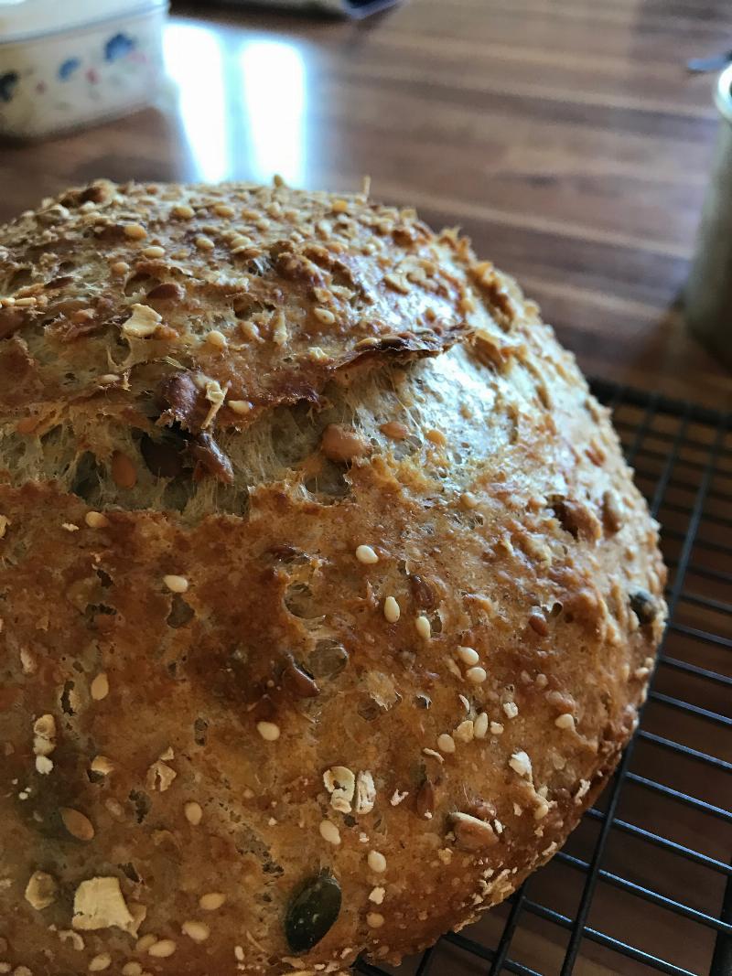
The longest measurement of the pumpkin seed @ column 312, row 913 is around 11 millimeters.
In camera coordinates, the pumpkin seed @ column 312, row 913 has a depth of 177 millimeters.
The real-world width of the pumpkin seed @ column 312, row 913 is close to 6 millimeters.
